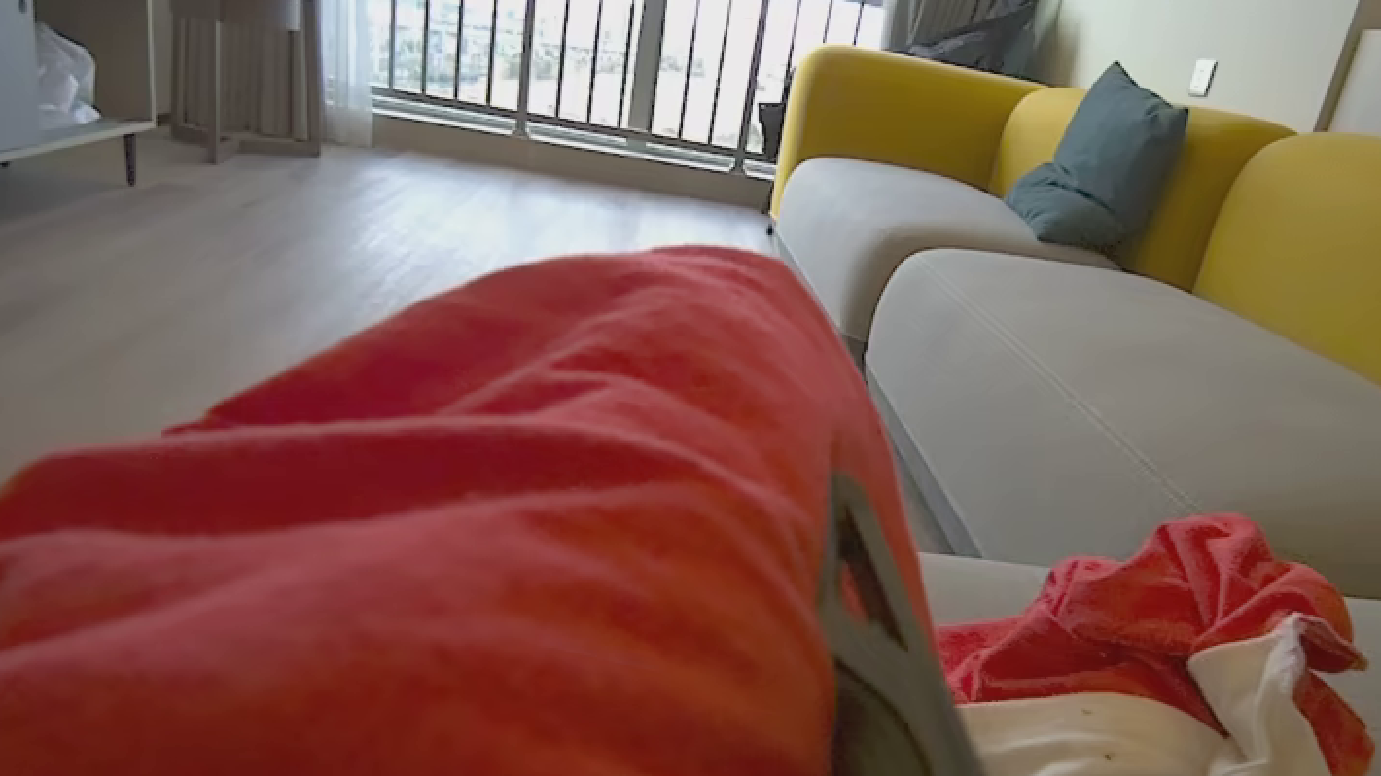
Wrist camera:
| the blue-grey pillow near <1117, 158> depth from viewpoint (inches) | 74 |
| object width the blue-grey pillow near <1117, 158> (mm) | 333 |
